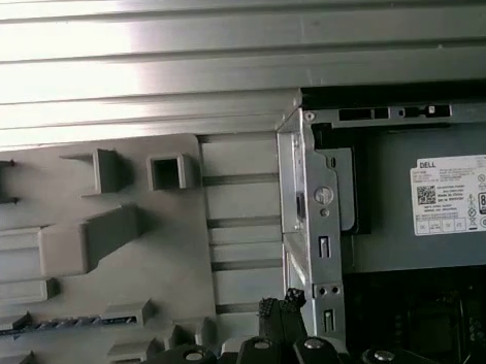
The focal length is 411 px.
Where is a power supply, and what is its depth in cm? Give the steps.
Pixel: (461, 203)
Edge pixels: (452, 125), (459, 265)
Size in the image = √((459 − 452)² + (265 − 125)²) = 140 px
Real size ≈ 7.8 cm
Distance = focal length × real size ÷ size in the image = 411 × 7.8 ÷ 140 = 22.9 cm
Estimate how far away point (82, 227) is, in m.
0.237
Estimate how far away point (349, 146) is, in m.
0.215
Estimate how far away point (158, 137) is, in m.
0.376
